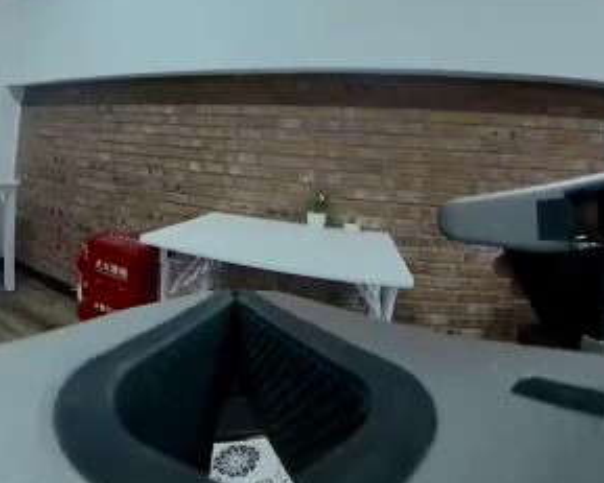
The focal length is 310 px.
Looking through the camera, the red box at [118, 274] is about 1.46m away.
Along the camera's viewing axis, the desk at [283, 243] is 1.11m out.
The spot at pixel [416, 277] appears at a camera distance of 1.46m.
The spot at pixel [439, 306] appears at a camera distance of 1.47m.
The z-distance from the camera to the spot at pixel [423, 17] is 1.07m.
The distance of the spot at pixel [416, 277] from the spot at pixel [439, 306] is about 0.18m.
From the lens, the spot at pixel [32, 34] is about 1.30m away.
